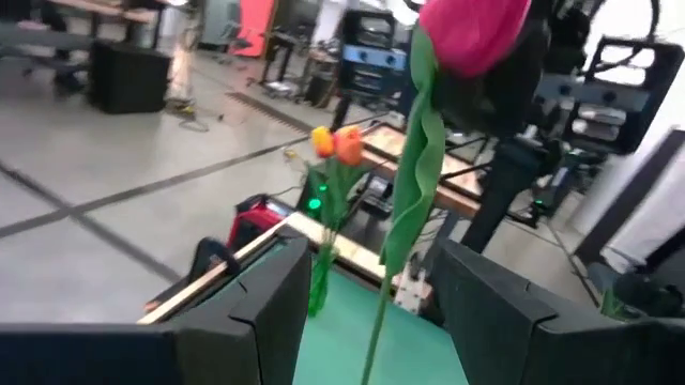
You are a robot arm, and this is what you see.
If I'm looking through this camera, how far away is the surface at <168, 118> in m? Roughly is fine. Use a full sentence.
In this image, the depth of the surface at <168, 118> is roughly 3.5m.
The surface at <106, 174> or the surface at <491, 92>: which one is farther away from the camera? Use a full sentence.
Looking at the surface at <106, 174> and the surface at <491, 92>, the one further back is the surface at <106, 174>.
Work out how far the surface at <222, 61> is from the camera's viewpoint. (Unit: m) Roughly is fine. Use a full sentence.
The camera depth at the surface at <222, 61> is 6.2m.
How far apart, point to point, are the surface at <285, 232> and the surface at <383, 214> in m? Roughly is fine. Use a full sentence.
The direct distance between the surface at <285, 232> and the surface at <383, 214> works out to 2.0m.
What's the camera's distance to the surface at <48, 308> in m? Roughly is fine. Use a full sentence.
The surface at <48, 308> lies at roughly 1.3m from the camera.
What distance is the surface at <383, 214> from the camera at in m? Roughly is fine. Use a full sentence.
From where the picture was taken, the surface at <383, 214> is about 2.8m away.
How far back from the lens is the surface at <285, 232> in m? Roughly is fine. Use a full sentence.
The surface at <285, 232> has a depth from the camera of 0.8m.
